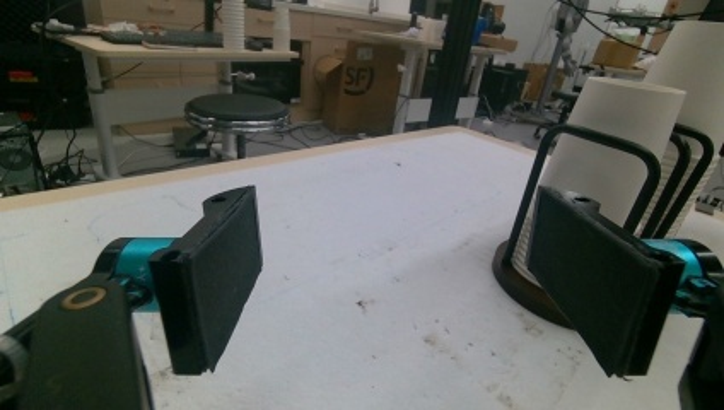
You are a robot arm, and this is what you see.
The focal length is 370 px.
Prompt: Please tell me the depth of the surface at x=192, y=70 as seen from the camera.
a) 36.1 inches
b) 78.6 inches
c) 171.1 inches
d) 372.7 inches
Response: b)

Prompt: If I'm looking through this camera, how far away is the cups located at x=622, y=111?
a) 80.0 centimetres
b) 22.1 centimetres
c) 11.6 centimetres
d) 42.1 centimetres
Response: b)

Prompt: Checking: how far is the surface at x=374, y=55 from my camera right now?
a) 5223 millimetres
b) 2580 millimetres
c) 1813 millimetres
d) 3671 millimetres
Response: b)

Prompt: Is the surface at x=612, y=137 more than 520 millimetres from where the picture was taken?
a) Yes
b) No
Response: b)

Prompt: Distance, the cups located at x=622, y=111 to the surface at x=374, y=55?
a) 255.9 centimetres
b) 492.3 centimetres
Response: a)

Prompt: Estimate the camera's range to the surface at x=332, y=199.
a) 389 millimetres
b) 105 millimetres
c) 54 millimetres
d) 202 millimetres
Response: a)

